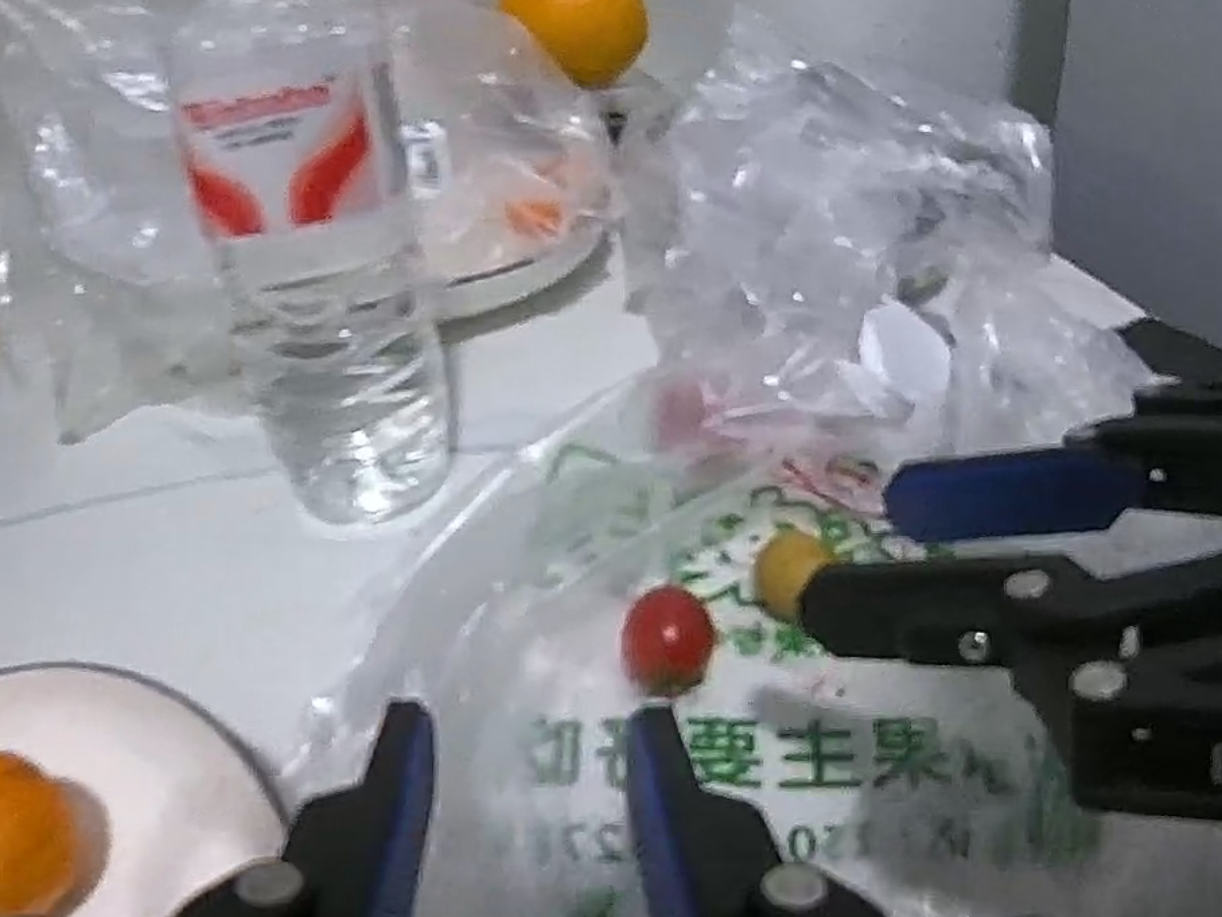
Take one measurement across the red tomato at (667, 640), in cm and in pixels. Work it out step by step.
Actual size ≈ 2.4 cm
Edges: (624, 626), (710, 654)
Size in the image = sqrt((710 - 624)^2 + (654 - 626)^2) = 90 px
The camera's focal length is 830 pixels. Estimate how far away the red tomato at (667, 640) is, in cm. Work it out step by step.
Distance from the camera = focal length * actual size / size in the image = 830 * 2.4 / 90 = 22.1 cm
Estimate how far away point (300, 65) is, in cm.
17.9
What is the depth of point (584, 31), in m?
0.43
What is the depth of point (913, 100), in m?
0.22
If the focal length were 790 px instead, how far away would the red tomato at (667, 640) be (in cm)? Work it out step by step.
Distance from the camera = focal length * actual size / size in the image = 790 * 2.4 / 90 = 21.1 cm
